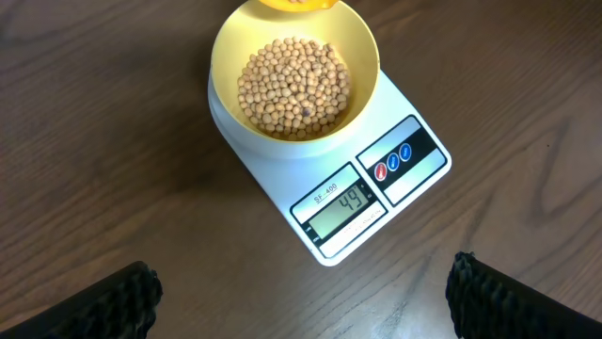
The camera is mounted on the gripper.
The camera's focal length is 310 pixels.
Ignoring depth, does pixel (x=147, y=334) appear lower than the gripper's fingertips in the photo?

yes

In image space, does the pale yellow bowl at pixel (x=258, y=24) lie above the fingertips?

yes

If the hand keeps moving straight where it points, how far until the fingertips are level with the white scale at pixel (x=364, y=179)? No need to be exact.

16 cm

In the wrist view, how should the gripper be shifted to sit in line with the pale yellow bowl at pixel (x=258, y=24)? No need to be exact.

left: 4 cm and up: 7 cm

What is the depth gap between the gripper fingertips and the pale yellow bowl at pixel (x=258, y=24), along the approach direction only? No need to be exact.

19 cm

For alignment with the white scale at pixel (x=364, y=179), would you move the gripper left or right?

right

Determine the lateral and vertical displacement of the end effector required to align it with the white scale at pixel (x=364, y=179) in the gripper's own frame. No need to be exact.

right: 5 cm and down: 5 cm

